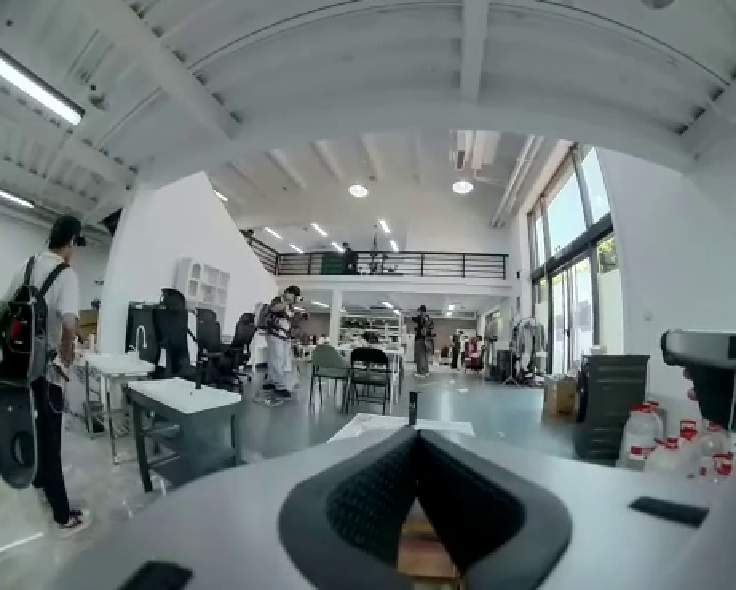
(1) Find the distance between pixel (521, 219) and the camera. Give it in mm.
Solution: About 5277 mm.
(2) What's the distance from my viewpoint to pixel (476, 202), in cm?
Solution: It's 644.2 cm away.
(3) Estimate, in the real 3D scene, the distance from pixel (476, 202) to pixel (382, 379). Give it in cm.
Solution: 613.2 cm or so.
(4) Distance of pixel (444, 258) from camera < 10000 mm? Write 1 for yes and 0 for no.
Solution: 1
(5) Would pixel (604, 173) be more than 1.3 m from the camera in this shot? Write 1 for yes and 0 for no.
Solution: 1
